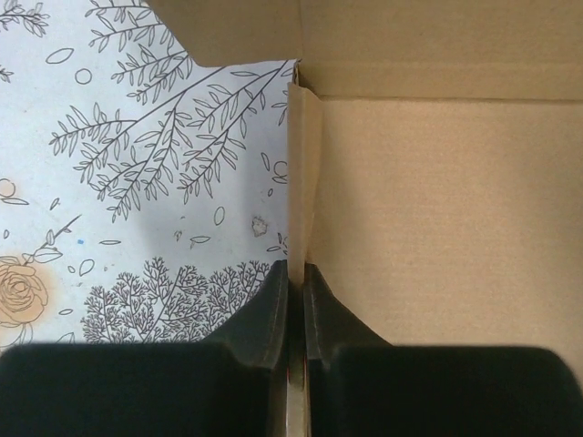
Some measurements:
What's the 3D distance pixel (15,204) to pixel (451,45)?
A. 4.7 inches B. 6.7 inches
B.
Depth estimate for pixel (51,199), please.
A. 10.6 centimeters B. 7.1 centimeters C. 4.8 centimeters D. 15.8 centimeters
D.
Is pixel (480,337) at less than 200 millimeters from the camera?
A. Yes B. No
A.
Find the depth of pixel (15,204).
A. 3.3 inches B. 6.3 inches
B.
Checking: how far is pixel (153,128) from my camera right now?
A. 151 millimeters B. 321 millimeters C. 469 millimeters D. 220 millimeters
A.
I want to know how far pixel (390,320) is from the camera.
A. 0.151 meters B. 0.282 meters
A.
